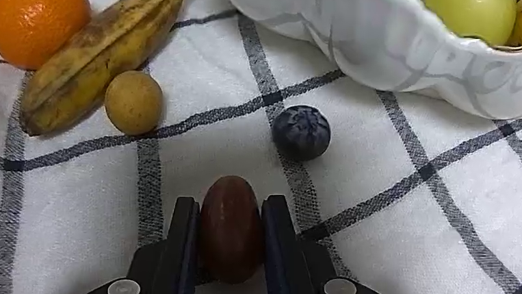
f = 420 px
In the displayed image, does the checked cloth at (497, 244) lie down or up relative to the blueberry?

Down.

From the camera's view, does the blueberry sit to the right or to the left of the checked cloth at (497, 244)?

Left.

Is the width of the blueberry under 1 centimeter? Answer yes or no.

No.

